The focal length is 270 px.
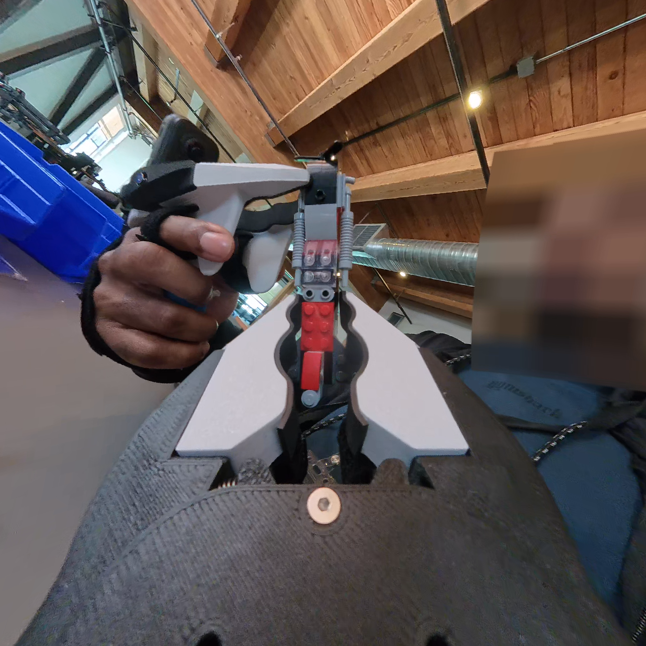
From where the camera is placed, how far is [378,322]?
108mm

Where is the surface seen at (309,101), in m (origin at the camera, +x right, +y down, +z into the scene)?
(-0.157, -2.625, 3.211)

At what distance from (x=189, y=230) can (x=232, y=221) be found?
0.91 inches

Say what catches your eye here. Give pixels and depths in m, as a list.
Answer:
- blue bin [42, 216]: 0.314 m

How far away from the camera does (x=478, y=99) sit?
6.897 feet

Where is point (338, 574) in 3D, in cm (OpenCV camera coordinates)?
(0.2, 3.9, 4.2)

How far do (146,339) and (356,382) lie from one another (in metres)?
0.146

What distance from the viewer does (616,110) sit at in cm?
182.2

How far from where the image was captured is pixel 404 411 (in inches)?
2.86

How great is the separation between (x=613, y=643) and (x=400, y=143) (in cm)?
389.0

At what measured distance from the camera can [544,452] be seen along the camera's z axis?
0.235 m

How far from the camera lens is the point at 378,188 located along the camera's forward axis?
355.8 centimetres

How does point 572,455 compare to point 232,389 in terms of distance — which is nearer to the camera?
point 232,389

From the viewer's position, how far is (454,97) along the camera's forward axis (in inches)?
93.56

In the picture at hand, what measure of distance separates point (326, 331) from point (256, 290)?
7.5 cm

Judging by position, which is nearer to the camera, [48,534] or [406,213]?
[48,534]

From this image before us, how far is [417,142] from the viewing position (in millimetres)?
3004
